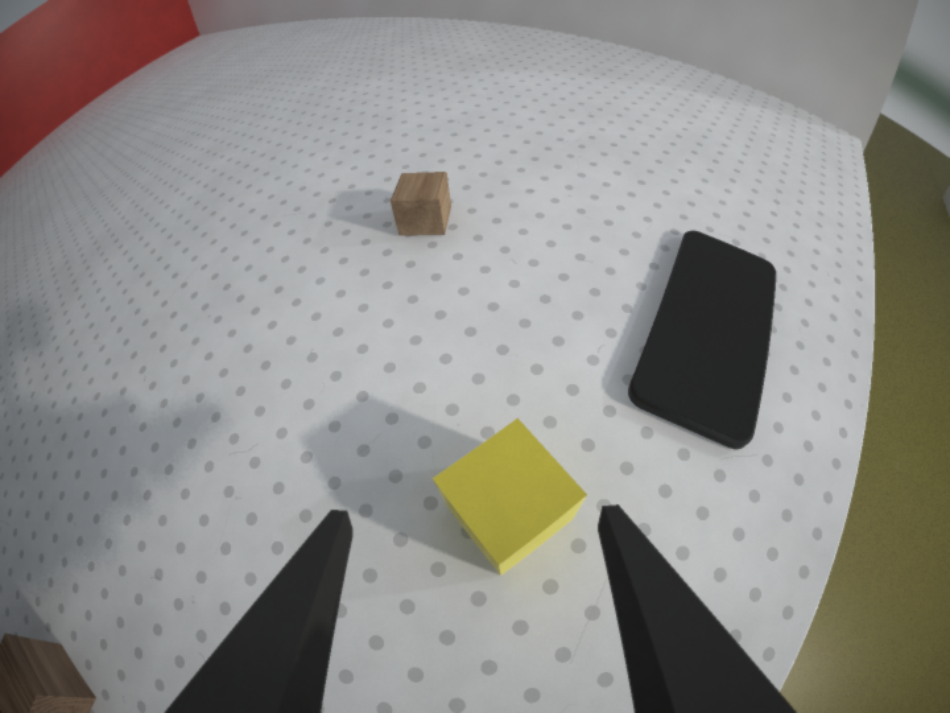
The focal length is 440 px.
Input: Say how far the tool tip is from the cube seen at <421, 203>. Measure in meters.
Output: approximately 0.218 m
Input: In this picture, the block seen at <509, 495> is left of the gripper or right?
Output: right
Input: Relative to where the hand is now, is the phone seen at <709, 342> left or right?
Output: right
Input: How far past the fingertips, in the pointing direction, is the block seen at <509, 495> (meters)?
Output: approximately 0.045 m
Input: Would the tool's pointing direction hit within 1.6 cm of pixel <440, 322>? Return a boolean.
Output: false
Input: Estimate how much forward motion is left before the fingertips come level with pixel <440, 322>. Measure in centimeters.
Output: approximately 16.0 cm
